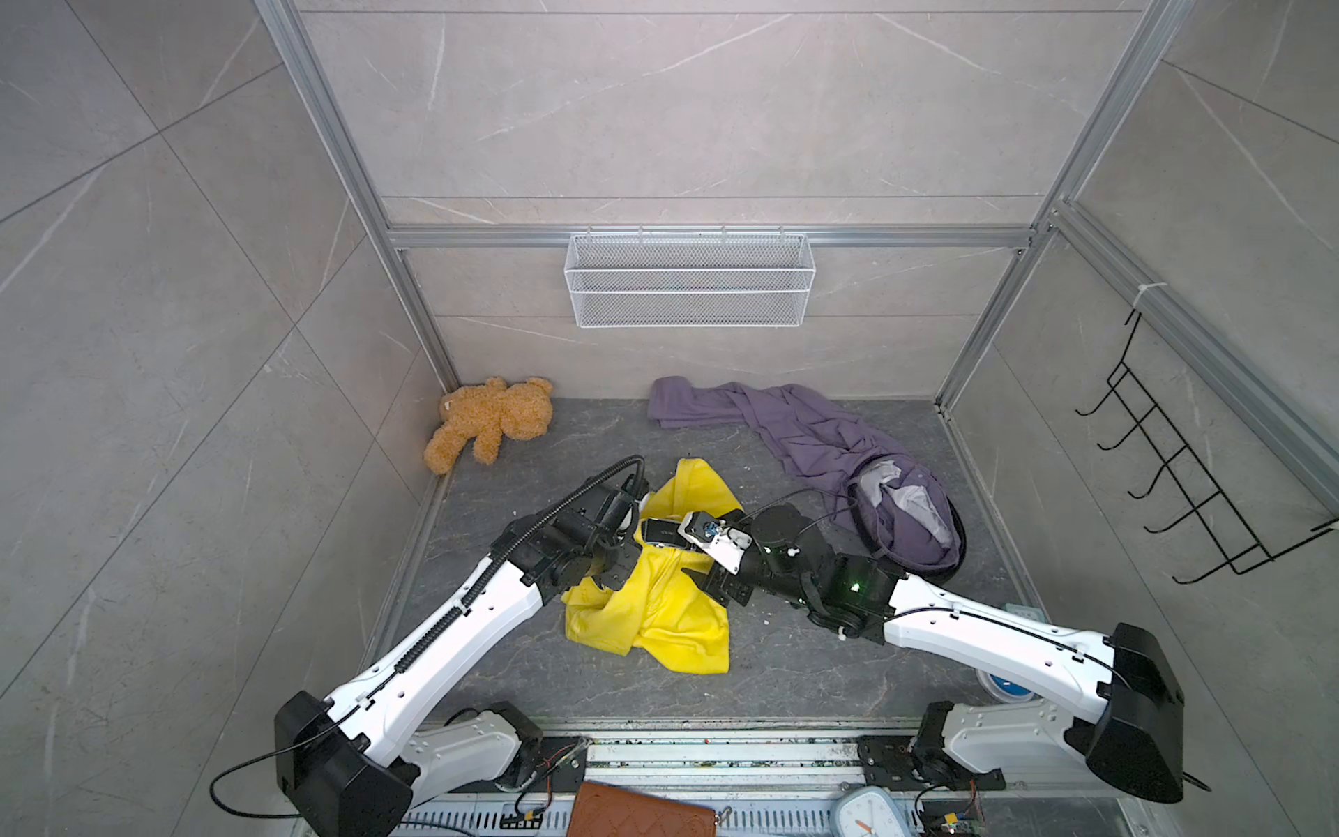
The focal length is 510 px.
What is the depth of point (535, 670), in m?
0.84
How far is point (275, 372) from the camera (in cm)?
70.2
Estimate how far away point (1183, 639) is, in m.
0.70
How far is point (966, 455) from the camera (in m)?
1.20
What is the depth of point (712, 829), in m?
0.69
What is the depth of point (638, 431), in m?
1.17
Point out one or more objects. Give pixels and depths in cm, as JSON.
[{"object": "white wire mesh basket", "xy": [609, 288], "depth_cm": 95.3}, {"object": "white clock at bottom", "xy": [859, 812], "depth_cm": 69.4}, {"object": "brown teddy bear", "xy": [483, 413], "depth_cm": 107.6}, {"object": "brown leather wallet", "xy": [600, 809], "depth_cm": 69.5}, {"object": "black wire hook rack", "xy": [1200, 522], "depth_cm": 64.3}]
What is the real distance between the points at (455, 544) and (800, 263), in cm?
84.8
